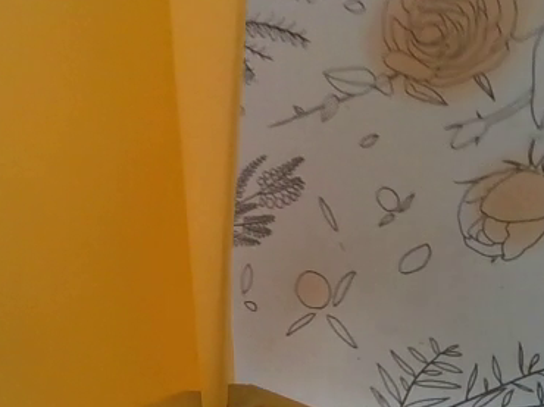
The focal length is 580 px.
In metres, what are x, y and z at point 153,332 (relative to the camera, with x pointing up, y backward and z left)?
(-0.030, -0.131, 0.027)

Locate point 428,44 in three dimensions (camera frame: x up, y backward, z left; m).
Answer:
(0.033, -0.124, -0.032)

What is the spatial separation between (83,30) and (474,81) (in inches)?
3.27

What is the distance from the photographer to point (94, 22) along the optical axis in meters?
0.125

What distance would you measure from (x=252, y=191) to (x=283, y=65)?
0.032 m

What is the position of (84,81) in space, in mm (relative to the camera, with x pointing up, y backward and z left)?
(27, -125, 42)

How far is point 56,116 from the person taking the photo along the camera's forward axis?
124mm

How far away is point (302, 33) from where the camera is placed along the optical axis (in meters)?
0.138

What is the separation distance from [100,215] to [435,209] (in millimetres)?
72

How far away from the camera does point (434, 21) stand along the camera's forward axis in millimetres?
123

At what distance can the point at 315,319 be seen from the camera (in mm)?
141

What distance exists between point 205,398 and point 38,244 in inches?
2.48

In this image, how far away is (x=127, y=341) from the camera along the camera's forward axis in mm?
130

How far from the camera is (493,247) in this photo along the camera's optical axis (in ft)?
0.393

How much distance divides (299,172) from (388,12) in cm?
4.1

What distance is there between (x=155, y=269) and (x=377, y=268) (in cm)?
5.0

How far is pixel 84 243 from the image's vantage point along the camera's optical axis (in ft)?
0.417

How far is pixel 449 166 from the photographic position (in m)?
0.123
